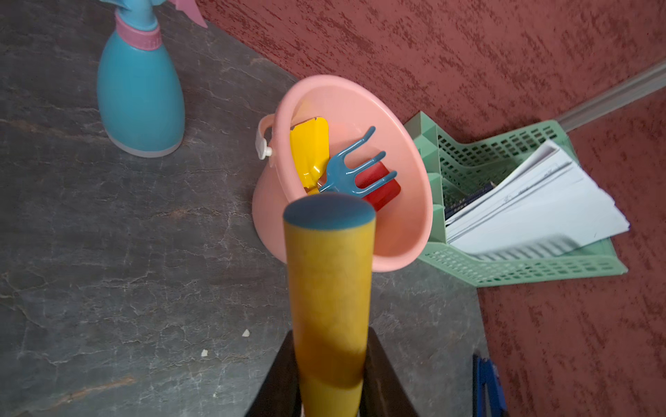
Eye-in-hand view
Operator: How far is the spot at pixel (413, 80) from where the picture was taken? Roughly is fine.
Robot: 21 in
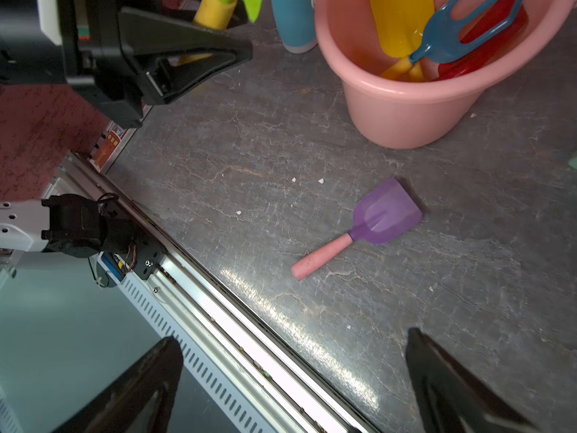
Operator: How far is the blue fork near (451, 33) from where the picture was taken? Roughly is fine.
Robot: 11 in
